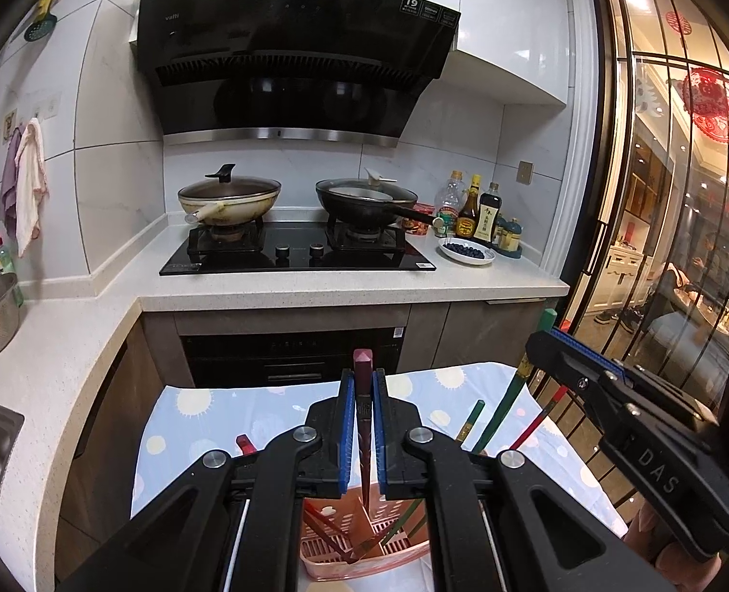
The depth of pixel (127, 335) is 47.0 centimetres.
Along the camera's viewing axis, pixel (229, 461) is 6.4 centimetres out.
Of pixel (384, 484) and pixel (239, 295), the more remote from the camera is pixel (239, 295).
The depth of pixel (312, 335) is 72.0 centimetres.
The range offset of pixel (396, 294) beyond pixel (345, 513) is 49.2 centimetres.
